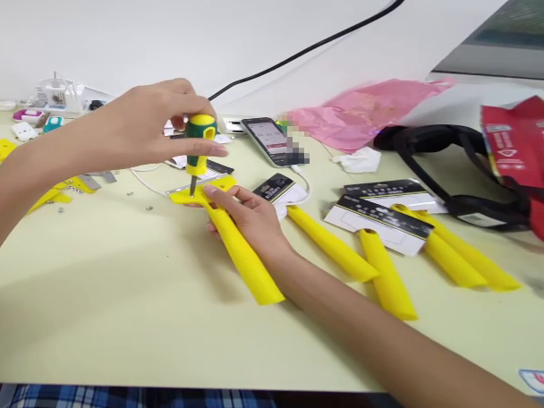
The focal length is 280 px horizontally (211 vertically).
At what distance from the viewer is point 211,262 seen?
0.395 m

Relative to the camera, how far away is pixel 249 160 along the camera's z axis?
1.880 ft

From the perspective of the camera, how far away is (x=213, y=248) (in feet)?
1.351

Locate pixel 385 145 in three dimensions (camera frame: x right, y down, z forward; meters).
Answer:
(0.212, -0.163, 0.705)

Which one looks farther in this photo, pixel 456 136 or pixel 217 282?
pixel 456 136

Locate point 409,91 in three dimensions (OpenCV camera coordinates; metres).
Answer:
(0.246, -0.286, 0.660)

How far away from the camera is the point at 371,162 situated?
2.166ft

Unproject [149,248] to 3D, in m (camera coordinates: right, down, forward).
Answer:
(-0.151, 0.084, 0.365)

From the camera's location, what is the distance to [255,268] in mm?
349

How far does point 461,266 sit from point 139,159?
0.491 meters

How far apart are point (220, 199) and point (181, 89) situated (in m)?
0.190

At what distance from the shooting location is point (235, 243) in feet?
1.163

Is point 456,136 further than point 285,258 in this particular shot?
Yes

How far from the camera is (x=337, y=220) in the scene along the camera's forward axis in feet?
1.735

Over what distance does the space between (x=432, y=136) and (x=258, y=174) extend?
0.326 metres

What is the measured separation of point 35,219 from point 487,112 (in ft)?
2.923

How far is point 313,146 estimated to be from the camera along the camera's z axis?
671mm

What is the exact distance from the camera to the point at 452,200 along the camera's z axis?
2.061 ft

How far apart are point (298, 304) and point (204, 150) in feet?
0.832

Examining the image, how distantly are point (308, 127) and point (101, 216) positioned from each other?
52.2 centimetres
